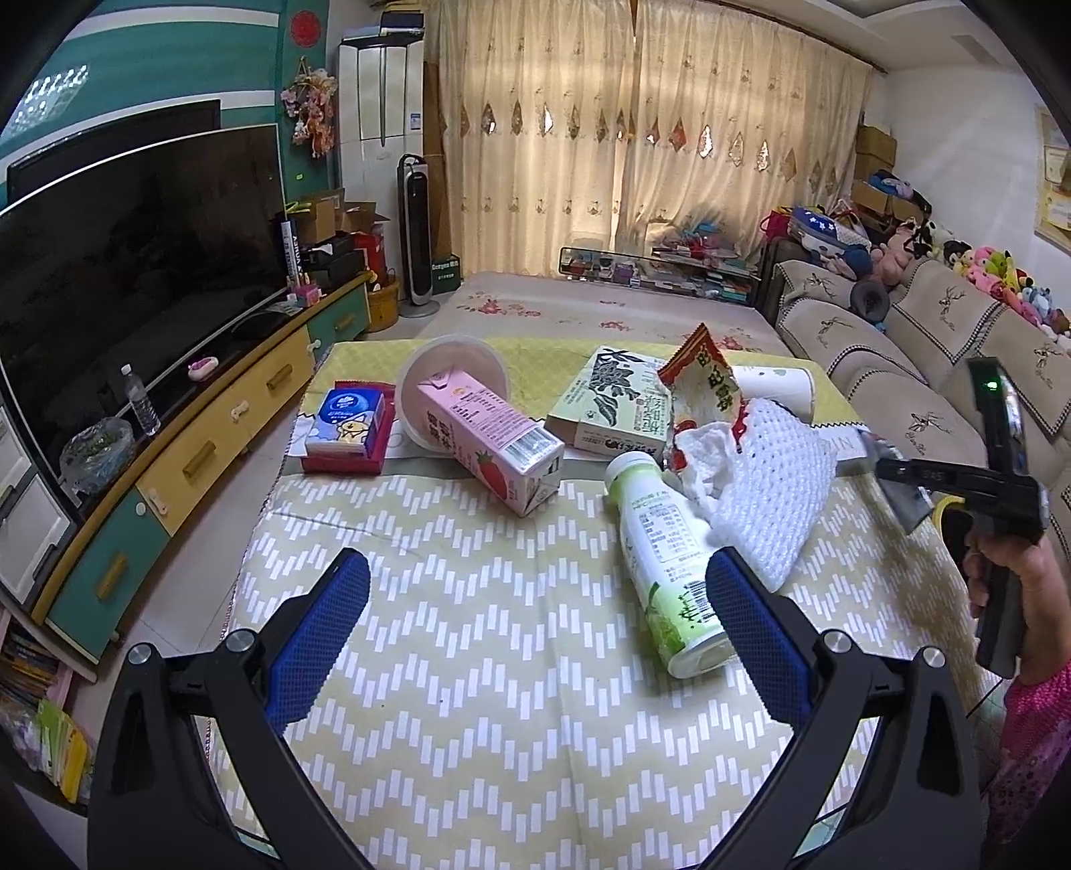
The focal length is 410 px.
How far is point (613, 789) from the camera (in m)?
0.146
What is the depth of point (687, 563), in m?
0.194
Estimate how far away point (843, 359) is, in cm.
126.0
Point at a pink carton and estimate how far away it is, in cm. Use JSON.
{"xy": [507, 451], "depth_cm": 26.0}
